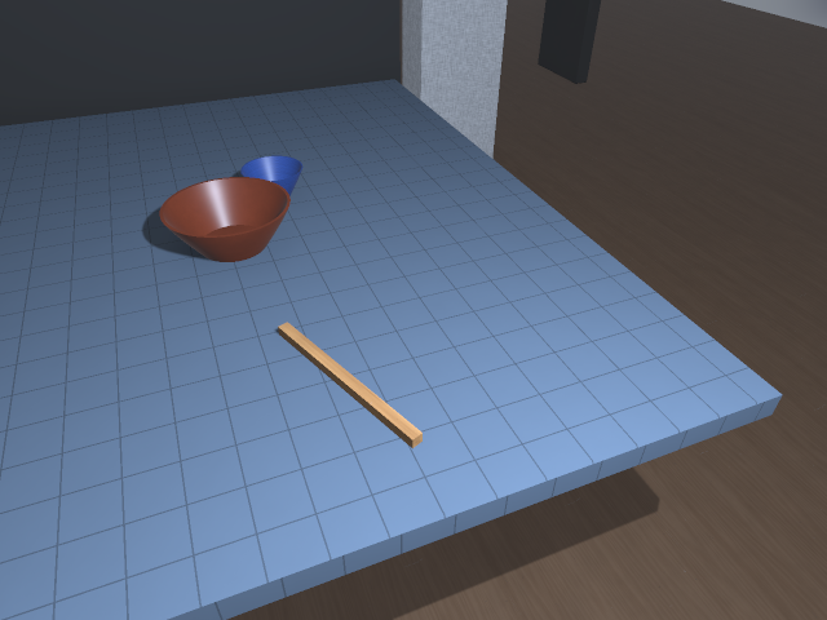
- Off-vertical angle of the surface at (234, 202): 33 degrees
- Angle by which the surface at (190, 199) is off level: 60 degrees
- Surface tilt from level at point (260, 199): 58 degrees
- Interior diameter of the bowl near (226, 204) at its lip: 14.1 cm
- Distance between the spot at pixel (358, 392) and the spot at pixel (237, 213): 35.5 cm
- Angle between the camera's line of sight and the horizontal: 38 degrees
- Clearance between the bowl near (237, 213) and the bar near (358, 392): 12.2 cm
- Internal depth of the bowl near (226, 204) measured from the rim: 5.0 cm
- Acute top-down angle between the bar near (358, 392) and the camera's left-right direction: 47 degrees
